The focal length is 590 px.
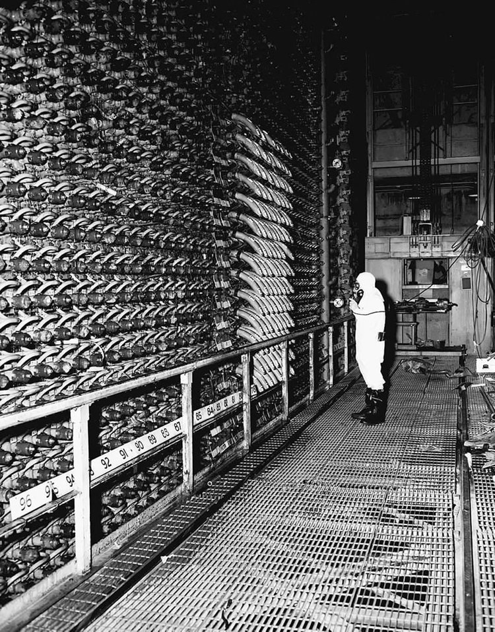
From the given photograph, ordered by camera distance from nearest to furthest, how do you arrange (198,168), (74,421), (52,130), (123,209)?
(74,421), (52,130), (123,209), (198,168)

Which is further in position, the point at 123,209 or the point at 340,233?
the point at 340,233

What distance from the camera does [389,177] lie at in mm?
17688

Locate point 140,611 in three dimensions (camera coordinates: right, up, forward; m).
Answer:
(-0.46, -1.27, 2.53)

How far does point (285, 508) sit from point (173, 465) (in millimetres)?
1209

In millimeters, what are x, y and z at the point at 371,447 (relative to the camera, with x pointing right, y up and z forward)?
(1081, -1144, 5109)

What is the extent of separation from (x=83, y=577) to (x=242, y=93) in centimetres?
474

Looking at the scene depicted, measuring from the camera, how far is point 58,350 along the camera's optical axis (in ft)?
10.5

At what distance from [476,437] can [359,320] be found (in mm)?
1650

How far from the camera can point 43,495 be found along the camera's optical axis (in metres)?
2.54

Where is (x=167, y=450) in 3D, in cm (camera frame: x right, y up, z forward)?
(-61, -103, 450)

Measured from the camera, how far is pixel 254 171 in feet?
18.7

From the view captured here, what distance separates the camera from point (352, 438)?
5422 mm

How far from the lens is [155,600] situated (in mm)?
2611

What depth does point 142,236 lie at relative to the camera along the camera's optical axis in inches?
162

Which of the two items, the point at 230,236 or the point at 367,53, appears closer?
the point at 230,236

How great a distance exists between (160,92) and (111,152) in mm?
871

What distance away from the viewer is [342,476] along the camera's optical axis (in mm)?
4336

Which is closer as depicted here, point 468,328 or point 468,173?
point 468,328

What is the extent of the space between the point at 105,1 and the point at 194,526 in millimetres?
3313

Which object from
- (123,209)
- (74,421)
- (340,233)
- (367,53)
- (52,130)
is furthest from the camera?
(367,53)

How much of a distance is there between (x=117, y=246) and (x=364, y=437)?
295 centimetres

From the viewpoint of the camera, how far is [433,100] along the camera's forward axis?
51.1 ft
